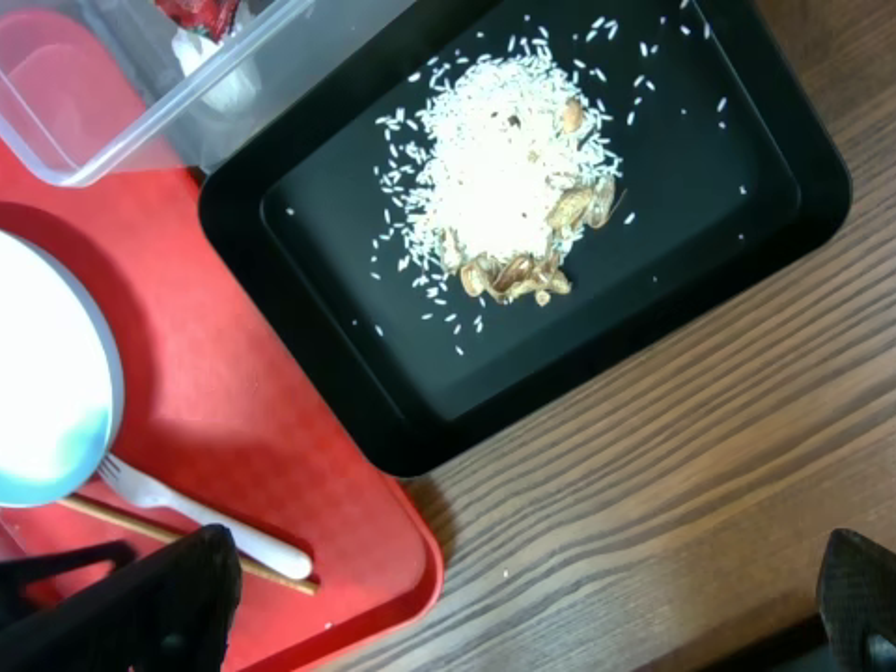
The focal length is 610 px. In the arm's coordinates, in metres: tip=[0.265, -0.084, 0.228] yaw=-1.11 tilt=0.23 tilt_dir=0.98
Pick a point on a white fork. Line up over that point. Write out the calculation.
White fork: at (146, 493)
Spot straight below the gripper: (580, 299)
Error right in the picture ~ -0.275 m
Error up in the picture ~ -0.136 m
Picture right, in the arm's axes = (cos(yaw), sin(yaw)) = (cos(-1.11), sin(-1.11)) = (0.445, -0.896)
Picture up, in the arm's axes = (-sin(yaw), cos(yaw)) = (0.896, 0.445)
Move = error right * picture right + error up * picture up = -0.275 * (0.445, -0.896) + (-0.136) * (0.896, 0.445) = (-0.244, 0.186) m
Goal = tip + move = (0.265, -0.084) + (-0.244, 0.186) = (0.021, 0.102) m
Distance to move = sqrt((-0.244)**2 + 0.186**2) = 0.307 m
Lined up already (within 0.02 m)? 0.307 >= 0.02, so no
